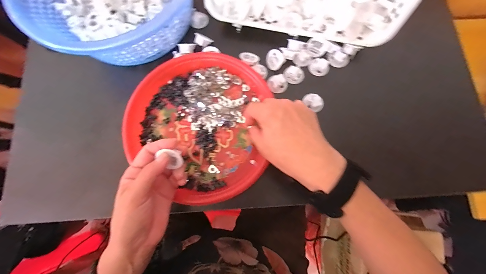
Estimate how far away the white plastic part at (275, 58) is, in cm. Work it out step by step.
Edges: (275, 49), (275, 70)
True size ~ 3.8 cm
Apparent size = 70 - 49 = 21 px
Focal length ~ 200 px
Distance from the camera = focal length * true size / apparent size = 200 * 3.8 / 21 = 36.2 cm
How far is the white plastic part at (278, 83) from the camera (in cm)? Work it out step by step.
Edges: (273, 75), (282, 92)
True size ~ 3.4 cm
Apparent size = sqrt((282 - 273)**2 + (92 - 75)**2) = 19 px
Distance from the camera = focal length * true size / apparent size = 200 * 3.4 / 19 = 35.8 cm
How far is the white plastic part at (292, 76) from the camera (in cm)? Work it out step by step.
Edges: (283, 74), (304, 74)
True size ~ 3.7 cm
Apparent size = 304 - 283 = 21 px
Distance from the camera = focal length * true size / apparent size = 200 * 3.7 / 21 = 35.2 cm
